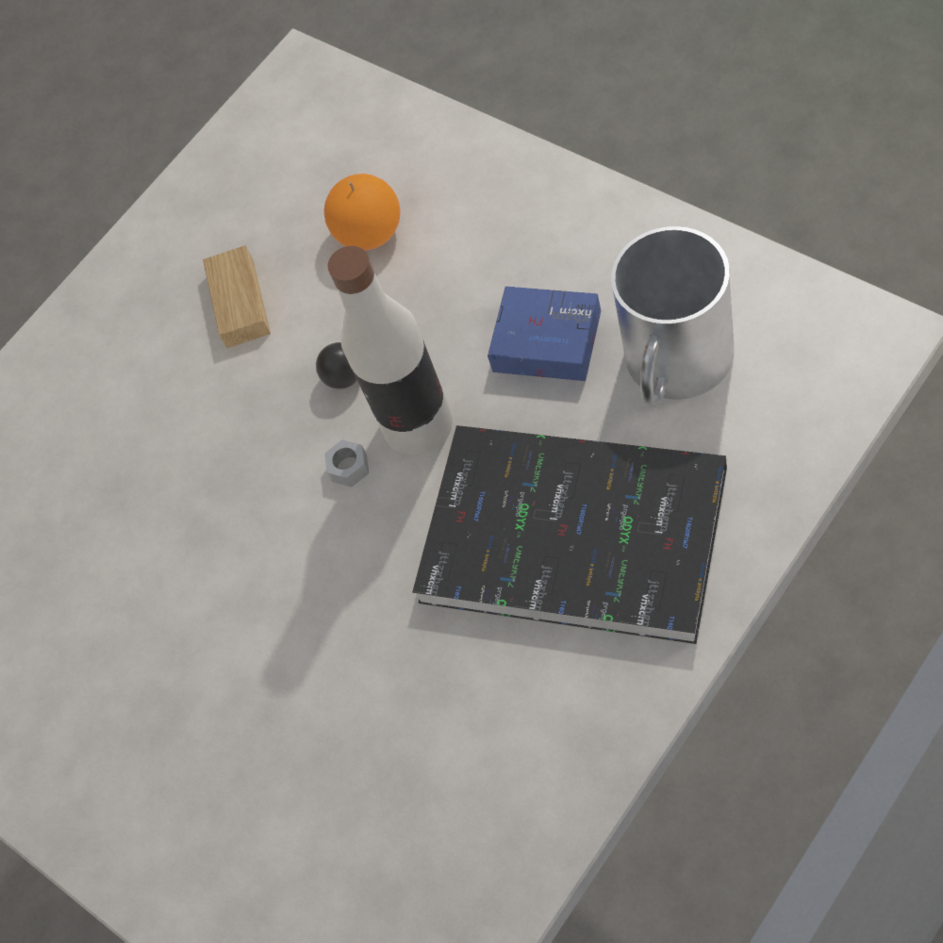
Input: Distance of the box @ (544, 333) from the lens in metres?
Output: 1.3 m
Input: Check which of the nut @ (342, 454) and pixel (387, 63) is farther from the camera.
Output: Pixel (387, 63)
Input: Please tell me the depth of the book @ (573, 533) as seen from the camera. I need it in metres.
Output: 1.2 m
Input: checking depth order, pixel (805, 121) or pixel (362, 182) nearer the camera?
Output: Pixel (362, 182)
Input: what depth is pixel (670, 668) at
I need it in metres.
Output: 1.1 m
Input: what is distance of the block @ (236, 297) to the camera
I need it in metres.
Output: 1.4 m
